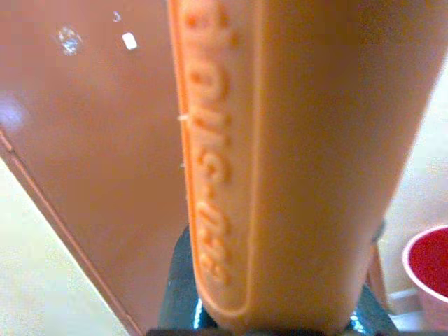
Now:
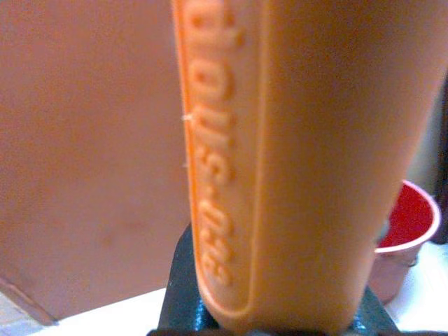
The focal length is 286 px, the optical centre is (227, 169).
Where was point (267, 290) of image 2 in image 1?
moved
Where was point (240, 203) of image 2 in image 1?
moved
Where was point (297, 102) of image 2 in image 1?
moved
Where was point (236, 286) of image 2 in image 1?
moved
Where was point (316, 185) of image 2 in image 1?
moved
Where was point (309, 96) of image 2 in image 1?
moved
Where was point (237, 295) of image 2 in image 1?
moved
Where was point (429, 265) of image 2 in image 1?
out of view
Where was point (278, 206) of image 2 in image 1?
moved
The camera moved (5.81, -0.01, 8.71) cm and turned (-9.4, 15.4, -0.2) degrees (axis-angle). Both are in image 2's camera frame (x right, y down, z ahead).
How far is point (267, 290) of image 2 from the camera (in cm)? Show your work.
Same point in image 1: it moved, so can't triangulate
Depth by eye ≈ 6.2 cm
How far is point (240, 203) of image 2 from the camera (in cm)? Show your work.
Same point in image 1: it moved, so can't triangulate
Depth by eye ≈ 5.7 cm
